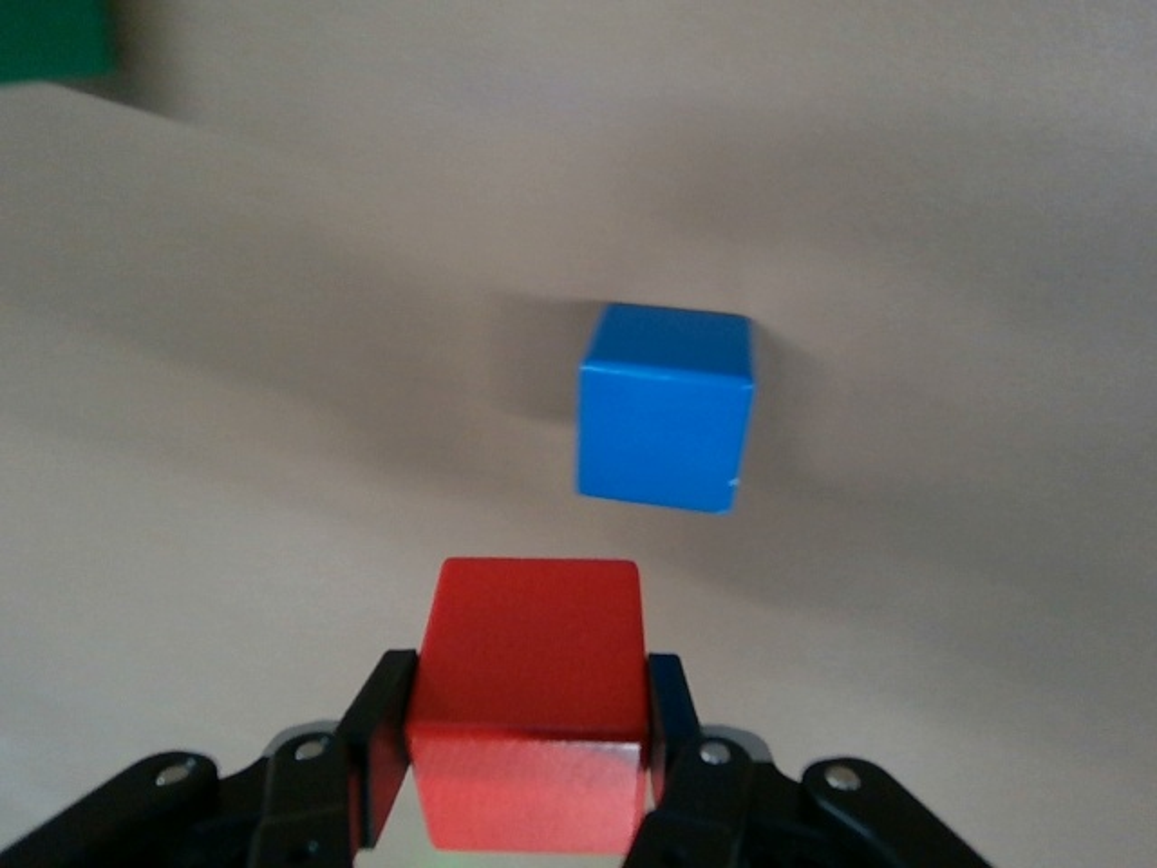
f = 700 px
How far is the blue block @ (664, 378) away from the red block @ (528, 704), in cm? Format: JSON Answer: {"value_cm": 9.7}
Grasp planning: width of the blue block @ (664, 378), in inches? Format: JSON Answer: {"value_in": 1.9}
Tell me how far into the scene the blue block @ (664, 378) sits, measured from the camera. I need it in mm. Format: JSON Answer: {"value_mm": 199}
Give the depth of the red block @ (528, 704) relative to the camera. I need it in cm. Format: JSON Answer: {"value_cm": 14.3}
